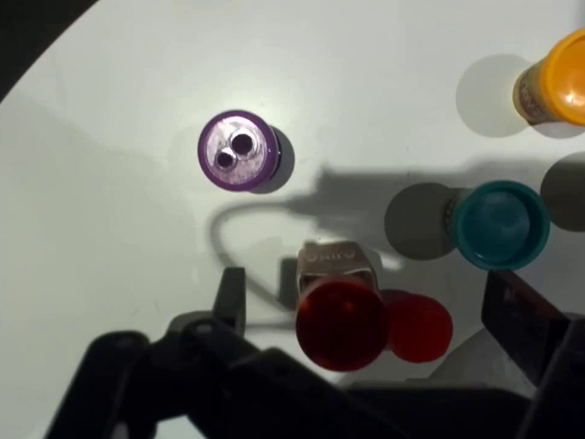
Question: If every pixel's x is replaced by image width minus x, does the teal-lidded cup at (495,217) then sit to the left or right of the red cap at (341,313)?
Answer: left

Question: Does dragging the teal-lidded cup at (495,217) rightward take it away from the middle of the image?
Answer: yes

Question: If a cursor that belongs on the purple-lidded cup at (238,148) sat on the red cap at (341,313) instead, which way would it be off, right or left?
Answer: right

